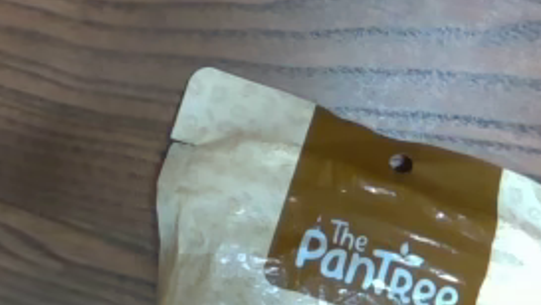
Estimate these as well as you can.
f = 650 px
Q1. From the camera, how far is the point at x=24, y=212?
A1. 227 millimetres.

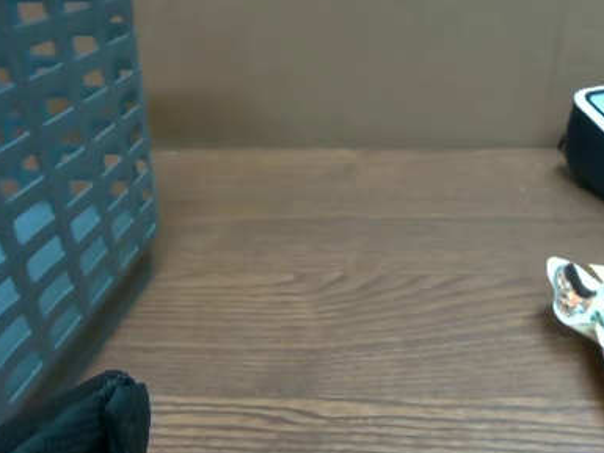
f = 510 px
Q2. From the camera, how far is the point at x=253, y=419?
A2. 299 millimetres.

